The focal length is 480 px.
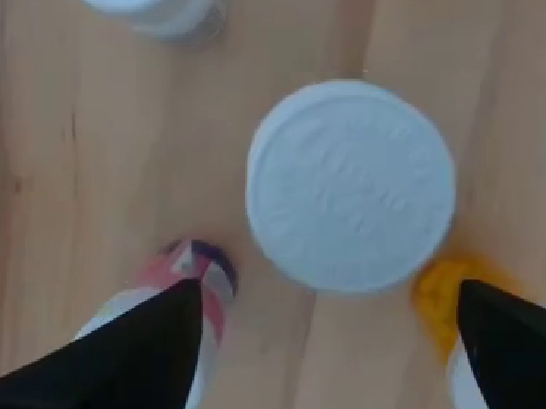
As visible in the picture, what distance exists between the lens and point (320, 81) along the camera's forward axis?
0.617 feet

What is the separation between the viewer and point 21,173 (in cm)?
20.1

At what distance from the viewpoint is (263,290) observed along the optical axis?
0.206m

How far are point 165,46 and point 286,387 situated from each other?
0.156 m

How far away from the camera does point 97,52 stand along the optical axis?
0.190 metres

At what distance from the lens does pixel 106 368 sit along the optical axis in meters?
0.065

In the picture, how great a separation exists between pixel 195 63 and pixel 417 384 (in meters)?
0.170

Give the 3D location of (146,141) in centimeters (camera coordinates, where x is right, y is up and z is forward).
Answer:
(-5.1, 2.5, 19.6)

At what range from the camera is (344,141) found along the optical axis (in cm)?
10.4

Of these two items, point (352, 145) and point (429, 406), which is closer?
point (352, 145)

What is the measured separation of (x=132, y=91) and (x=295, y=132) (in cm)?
11.0

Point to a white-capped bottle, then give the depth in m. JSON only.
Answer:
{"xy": [352, 186], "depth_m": 0.105}

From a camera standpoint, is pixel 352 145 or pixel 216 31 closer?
pixel 352 145

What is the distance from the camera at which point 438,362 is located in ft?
0.690

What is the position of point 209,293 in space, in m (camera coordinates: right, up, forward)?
(-0.022, -0.032, 0.167)

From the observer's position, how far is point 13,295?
0.695 ft

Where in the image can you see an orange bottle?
(451,285)

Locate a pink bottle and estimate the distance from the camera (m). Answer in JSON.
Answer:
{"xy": [194, 266], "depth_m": 0.176}

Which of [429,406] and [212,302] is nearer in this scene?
[212,302]

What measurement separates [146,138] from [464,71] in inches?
5.10
